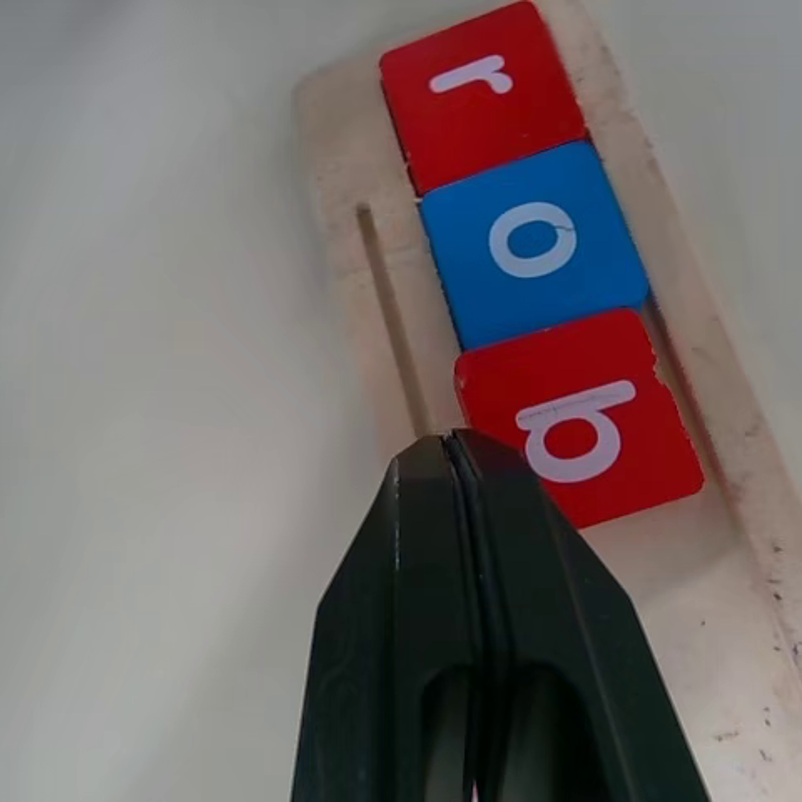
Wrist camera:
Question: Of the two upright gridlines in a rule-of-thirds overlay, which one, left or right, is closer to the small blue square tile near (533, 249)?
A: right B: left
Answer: A

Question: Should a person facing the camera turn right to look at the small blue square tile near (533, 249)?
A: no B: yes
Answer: A

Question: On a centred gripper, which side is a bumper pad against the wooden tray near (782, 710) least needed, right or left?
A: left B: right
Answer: A

